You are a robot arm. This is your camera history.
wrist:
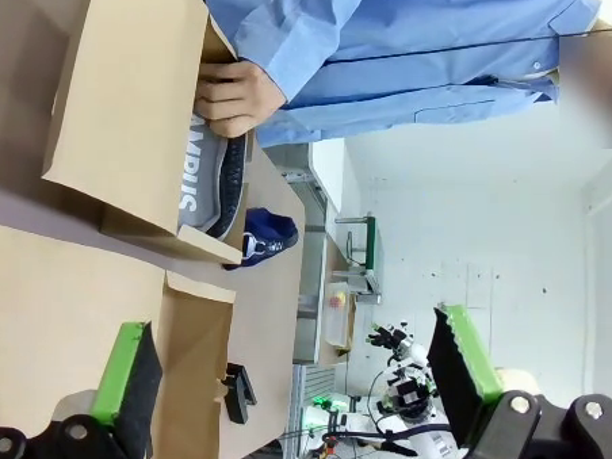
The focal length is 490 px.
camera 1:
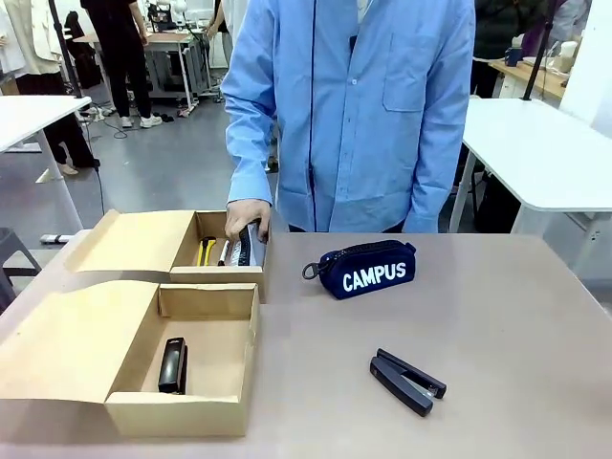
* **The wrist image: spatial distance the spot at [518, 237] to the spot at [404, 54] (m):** 3.59
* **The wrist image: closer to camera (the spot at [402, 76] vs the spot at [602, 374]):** spot at [402, 76]
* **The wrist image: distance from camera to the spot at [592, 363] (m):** 3.40
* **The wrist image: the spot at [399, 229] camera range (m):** 4.14
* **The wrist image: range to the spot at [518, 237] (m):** 3.88
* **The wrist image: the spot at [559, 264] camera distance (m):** 3.73
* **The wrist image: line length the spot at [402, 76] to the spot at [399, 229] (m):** 3.47
